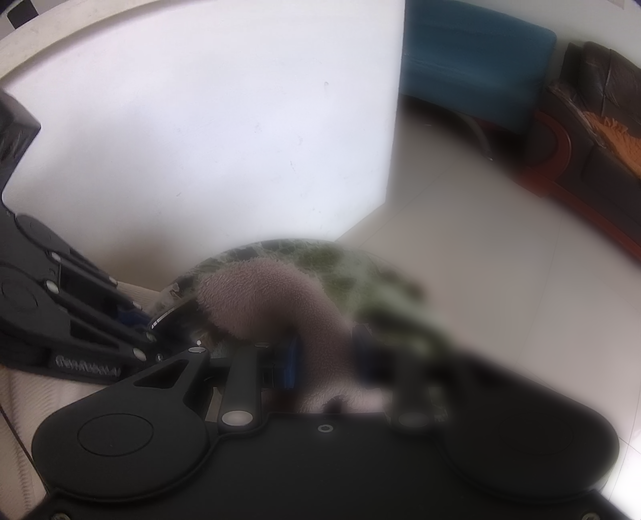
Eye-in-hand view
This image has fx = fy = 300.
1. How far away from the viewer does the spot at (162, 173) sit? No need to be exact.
41 centimetres
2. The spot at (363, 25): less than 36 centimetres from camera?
nope
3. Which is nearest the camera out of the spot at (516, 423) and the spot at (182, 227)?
the spot at (516, 423)
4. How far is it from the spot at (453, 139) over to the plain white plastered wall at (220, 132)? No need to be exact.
141 centimetres
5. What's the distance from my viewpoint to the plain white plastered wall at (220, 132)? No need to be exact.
45 centimetres
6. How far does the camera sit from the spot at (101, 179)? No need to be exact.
33 centimetres
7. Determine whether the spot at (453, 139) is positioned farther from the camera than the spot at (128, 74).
yep
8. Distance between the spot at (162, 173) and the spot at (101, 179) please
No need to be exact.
11 centimetres
